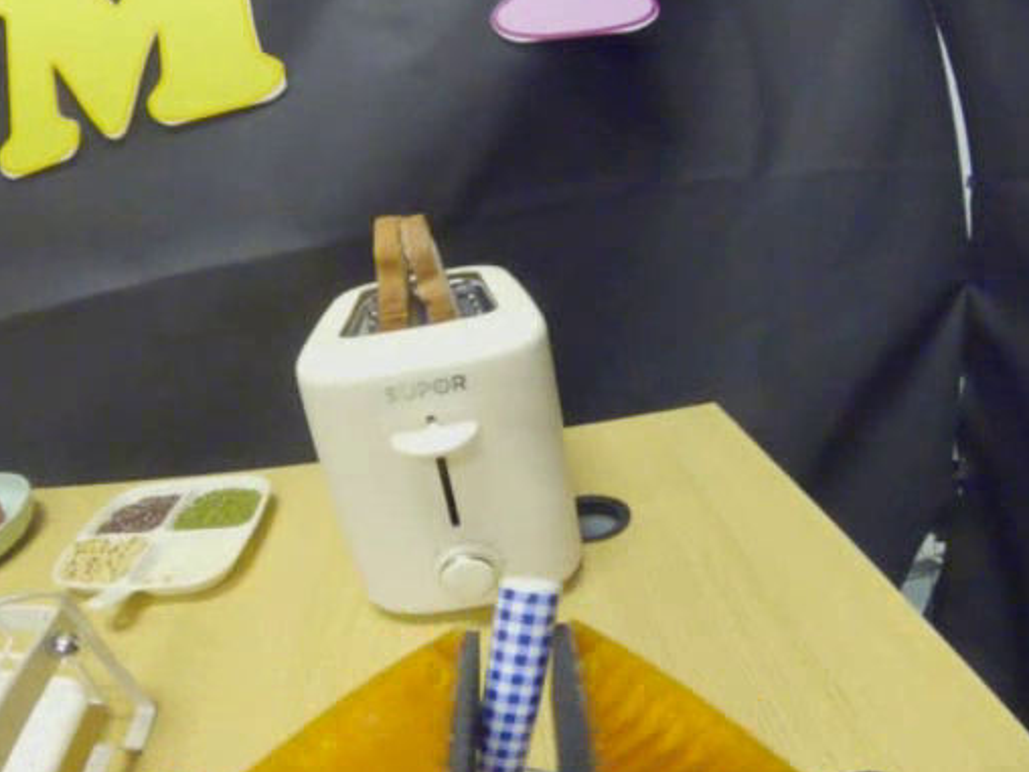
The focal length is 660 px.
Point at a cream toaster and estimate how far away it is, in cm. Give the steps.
Location: (430, 398)
Endpoints: (321, 465), (562, 419)
Span in the image = √((562 − 321)² + (465 − 419)²) = 245 px
True span ≈ 11.7 cm
Distance = focal length × true span ÷ span in the image = 660 × 11.7 ÷ 245 = 31.5 cm
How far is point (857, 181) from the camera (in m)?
0.595
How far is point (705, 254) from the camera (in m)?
0.616
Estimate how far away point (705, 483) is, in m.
0.438
